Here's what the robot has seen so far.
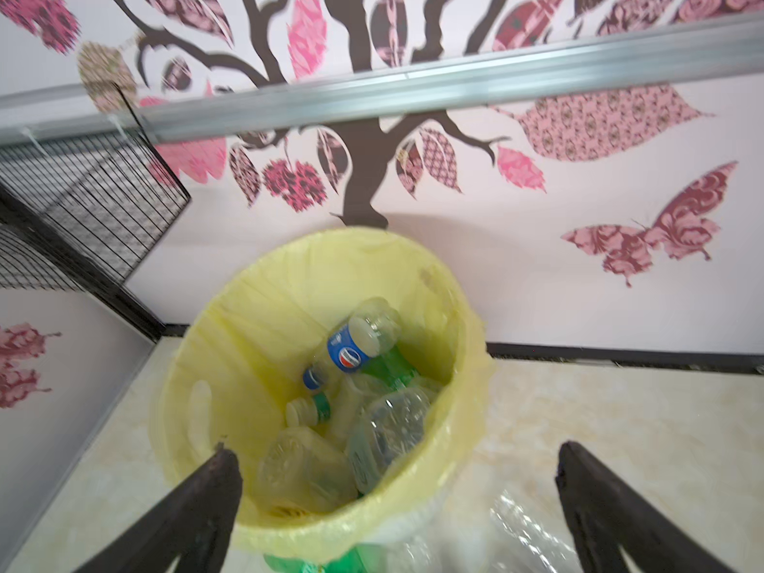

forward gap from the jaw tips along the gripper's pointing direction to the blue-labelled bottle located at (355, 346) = 264 millimeters
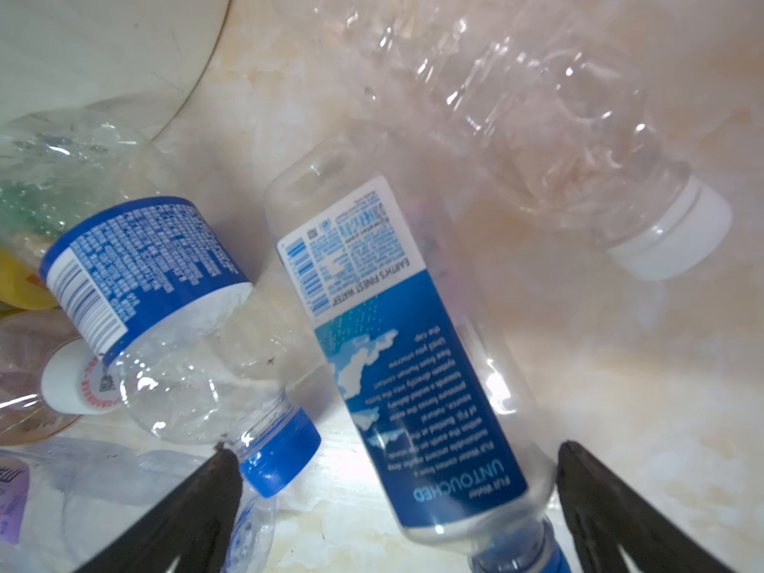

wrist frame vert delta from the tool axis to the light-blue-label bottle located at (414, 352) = Up 29 millimeters
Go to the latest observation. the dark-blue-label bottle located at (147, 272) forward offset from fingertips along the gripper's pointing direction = 40 millimeters
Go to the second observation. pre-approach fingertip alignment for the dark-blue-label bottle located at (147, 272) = Left 84 millimeters, up 38 millimeters
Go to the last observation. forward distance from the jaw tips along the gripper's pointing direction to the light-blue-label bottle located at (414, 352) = 11 millimeters
